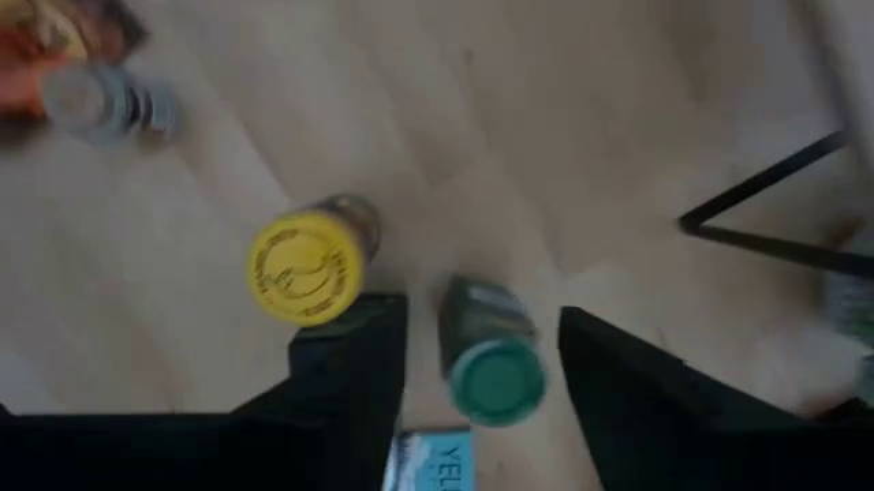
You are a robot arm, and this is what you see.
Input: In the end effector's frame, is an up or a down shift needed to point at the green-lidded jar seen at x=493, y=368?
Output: Down
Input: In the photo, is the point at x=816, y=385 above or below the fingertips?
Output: Below
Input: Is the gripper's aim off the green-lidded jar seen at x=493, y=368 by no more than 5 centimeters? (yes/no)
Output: No
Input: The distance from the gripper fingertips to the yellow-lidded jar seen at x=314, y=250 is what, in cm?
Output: Approximately 9.9 centimeters
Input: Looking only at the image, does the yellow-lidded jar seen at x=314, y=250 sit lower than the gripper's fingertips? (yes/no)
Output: No
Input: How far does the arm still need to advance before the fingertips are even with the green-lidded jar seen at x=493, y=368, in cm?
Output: Approximately 6.9 centimeters
